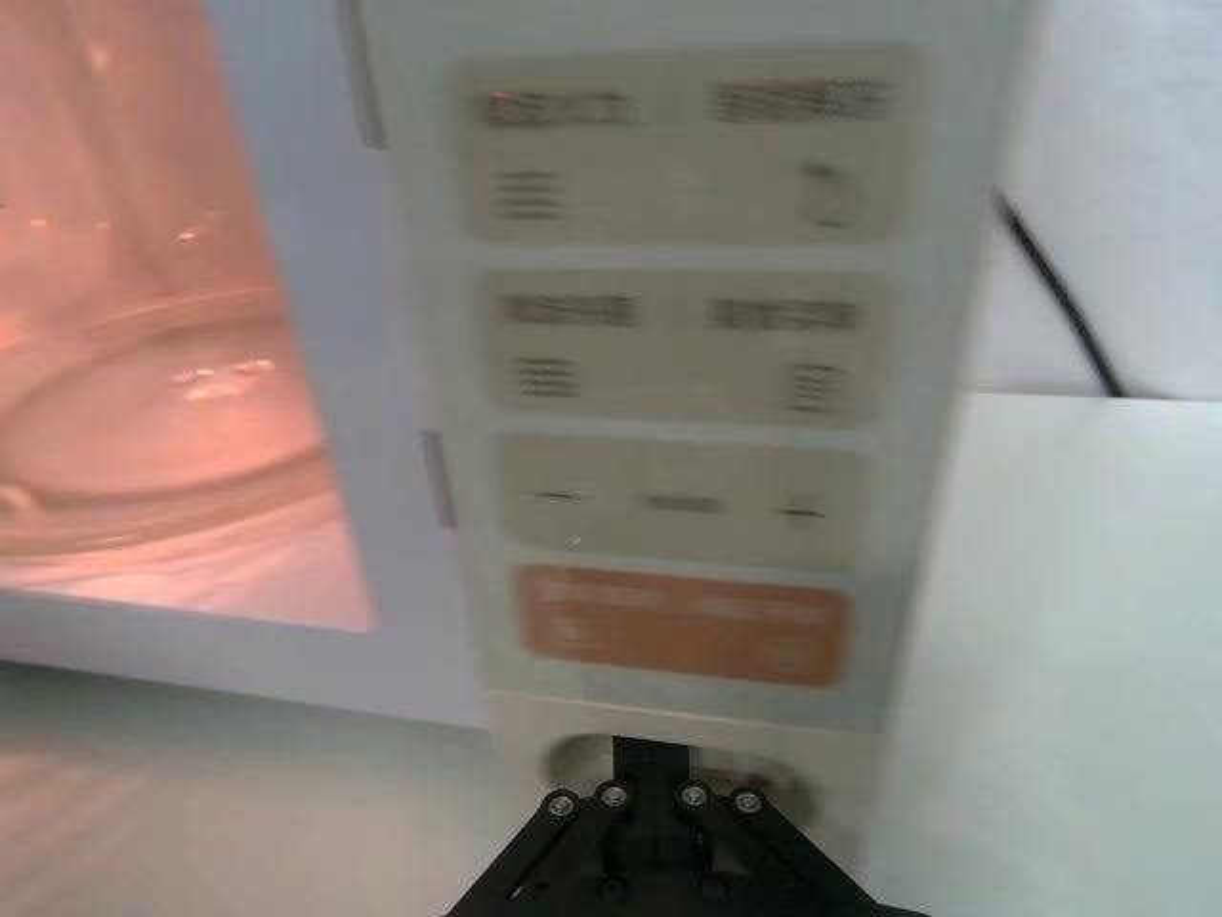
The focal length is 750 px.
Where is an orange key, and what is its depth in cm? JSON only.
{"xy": [678, 623], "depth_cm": 13.3}
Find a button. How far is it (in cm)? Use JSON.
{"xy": [787, 780], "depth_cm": 15.6}
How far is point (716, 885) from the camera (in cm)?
12.0
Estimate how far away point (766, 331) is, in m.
0.102
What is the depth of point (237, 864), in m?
0.194
